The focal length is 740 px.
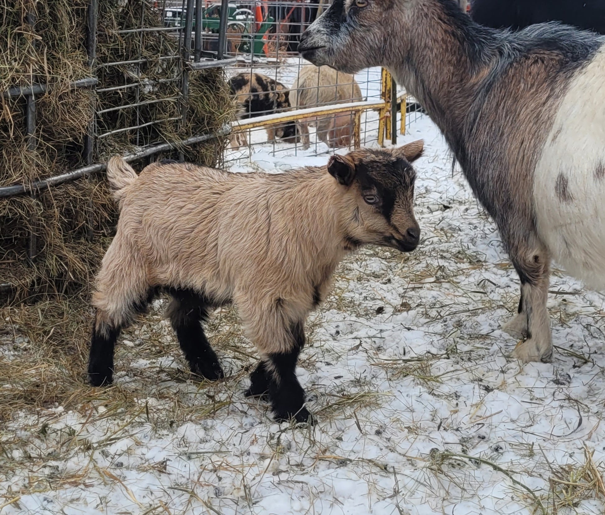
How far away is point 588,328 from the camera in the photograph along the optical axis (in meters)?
4.98

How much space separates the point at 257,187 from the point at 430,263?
8.92 ft

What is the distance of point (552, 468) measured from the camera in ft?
10.9

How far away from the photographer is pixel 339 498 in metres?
3.08

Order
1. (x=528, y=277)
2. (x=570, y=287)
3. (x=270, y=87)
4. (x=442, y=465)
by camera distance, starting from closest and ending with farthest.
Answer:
(x=442, y=465), (x=528, y=277), (x=570, y=287), (x=270, y=87)

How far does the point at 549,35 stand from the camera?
14.1 feet

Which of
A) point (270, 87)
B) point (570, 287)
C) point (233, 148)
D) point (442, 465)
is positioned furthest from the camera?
point (270, 87)

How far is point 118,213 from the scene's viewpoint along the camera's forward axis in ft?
17.6

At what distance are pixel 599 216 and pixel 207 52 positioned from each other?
3.65 meters

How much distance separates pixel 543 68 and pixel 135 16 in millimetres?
2958

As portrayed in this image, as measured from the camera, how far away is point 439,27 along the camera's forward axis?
177 inches

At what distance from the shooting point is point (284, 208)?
12.3 ft

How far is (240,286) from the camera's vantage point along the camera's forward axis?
3688 mm

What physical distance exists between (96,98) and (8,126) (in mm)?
662

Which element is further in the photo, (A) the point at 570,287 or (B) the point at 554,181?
(A) the point at 570,287

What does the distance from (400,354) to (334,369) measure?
18.5 inches

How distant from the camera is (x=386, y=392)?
4043 mm

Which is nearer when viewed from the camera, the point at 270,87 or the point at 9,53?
the point at 9,53

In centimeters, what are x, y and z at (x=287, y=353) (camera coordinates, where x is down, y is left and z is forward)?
(47, 8, 365)

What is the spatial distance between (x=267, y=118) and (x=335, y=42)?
343 cm

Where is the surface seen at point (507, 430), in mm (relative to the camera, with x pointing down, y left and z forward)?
(859, -1016, 3676)

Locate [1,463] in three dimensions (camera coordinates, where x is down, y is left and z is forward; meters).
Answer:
(0.90, 1.32, 3.25)

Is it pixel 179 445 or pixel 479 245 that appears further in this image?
pixel 479 245
